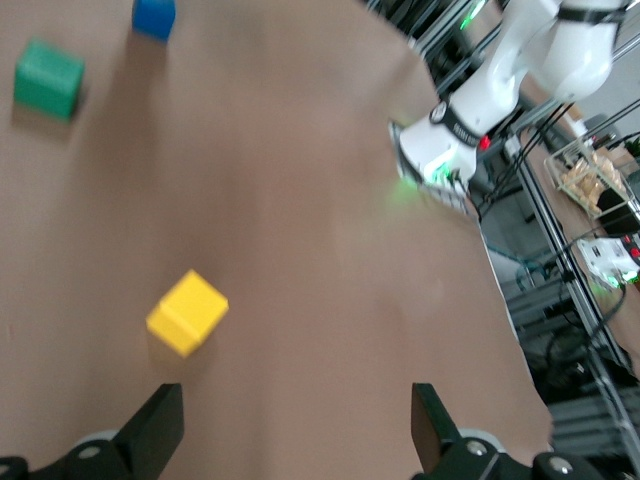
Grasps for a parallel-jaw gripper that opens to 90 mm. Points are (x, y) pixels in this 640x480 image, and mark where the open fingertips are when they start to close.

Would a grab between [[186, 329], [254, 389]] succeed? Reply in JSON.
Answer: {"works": false, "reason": "finger_hits_object"}

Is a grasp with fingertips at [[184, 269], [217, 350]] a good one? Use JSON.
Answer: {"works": true}

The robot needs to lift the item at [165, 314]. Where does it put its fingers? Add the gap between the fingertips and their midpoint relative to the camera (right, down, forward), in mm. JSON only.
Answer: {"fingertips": [[156, 292], [214, 338]], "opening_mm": 71, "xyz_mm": [-133, 70, 376]}

